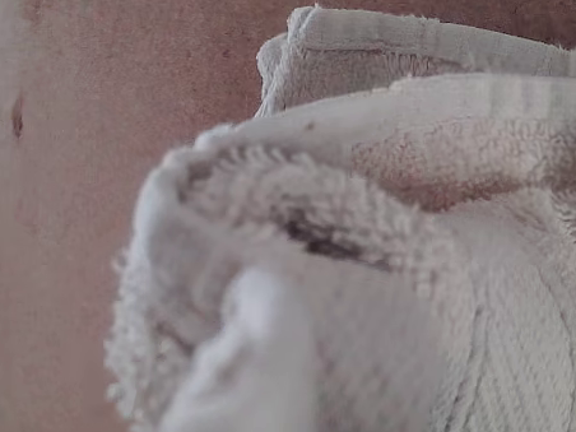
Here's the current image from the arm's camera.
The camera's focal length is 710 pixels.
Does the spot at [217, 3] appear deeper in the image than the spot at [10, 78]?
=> Nope.
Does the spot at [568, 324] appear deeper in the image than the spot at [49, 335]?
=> Nope.
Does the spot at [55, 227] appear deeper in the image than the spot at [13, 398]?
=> Nope.
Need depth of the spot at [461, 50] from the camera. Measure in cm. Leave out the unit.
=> 17.2
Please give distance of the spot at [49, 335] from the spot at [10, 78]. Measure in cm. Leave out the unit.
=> 15.9
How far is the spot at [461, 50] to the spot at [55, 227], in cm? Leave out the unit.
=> 25.5
